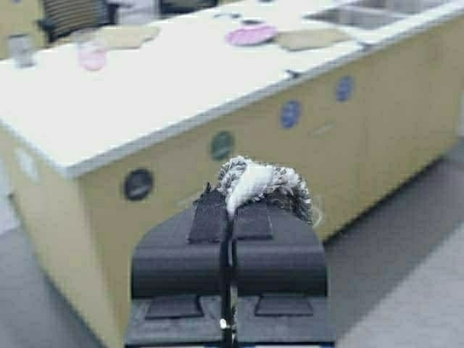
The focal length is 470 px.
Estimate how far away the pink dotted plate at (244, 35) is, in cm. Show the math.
True size ≈ 19.0 cm
Edge pixels: (226, 38), (277, 32)
Size in pixels = sqrt((277 - 226)^2 + (38 - 32)^2) = 51 px
Distance = focal length * true size / size in pixels = 470 * 19.0 / 51 = 175.1 cm
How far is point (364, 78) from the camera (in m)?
1.70
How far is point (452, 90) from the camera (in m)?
2.34
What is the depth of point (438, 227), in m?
2.06
